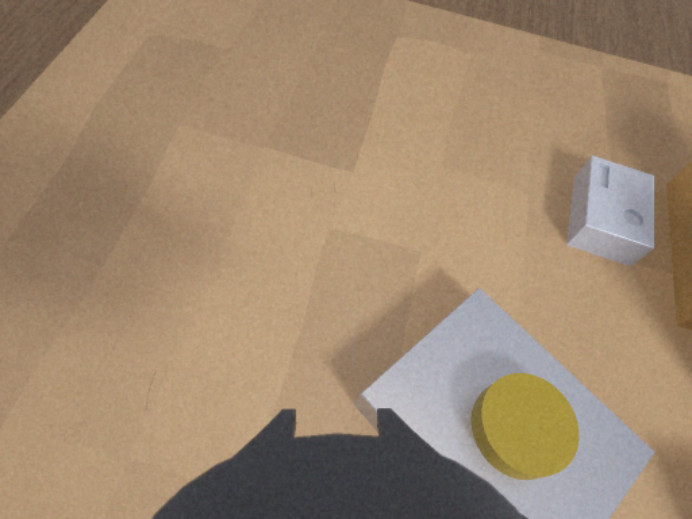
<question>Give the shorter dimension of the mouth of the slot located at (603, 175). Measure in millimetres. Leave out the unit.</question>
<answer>7</answer>
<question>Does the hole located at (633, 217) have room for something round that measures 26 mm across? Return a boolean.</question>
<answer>false</answer>
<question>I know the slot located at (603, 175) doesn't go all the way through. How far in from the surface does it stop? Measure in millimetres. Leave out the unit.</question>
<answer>3</answer>
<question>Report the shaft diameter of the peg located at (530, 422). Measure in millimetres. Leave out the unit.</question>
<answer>44</answer>
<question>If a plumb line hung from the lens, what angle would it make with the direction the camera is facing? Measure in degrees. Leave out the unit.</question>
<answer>31</answer>
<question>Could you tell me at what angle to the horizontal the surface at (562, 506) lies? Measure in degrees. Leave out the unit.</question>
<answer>0</answer>
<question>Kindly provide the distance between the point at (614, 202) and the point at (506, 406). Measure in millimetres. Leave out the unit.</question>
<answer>166</answer>
